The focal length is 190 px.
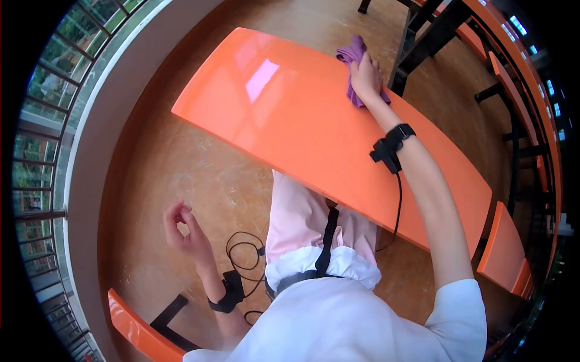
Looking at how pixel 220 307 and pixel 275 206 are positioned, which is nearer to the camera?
pixel 220 307

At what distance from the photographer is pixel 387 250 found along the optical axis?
78.4cm

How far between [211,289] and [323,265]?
0.242 meters

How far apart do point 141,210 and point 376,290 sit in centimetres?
139.2

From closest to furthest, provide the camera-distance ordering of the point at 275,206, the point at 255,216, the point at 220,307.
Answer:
the point at 220,307 → the point at 275,206 → the point at 255,216

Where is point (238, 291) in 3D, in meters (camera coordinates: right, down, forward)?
(-0.116, 0.221, 0.316)

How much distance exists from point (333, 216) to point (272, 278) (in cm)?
26.5

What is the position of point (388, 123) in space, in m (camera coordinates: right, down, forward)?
(0.154, -0.097, 0.272)

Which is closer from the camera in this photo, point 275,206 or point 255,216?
point 275,206

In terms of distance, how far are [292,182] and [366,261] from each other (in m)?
0.297

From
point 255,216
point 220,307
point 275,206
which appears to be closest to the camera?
point 220,307

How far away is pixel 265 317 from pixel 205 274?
122 mm

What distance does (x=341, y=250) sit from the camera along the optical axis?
41.0 centimetres

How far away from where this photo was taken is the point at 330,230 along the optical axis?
0.488m

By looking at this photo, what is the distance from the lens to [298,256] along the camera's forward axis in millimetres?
416

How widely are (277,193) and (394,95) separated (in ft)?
1.374

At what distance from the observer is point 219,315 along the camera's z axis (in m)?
0.263

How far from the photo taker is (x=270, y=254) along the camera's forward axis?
19.47 inches

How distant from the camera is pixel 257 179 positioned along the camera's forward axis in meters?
0.777

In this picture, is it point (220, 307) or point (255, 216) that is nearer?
point (220, 307)

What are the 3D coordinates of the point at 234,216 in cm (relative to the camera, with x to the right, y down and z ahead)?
(-26.6, 14.7, 75.8)

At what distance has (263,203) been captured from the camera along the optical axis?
775mm

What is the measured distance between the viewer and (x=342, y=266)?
0.382 metres
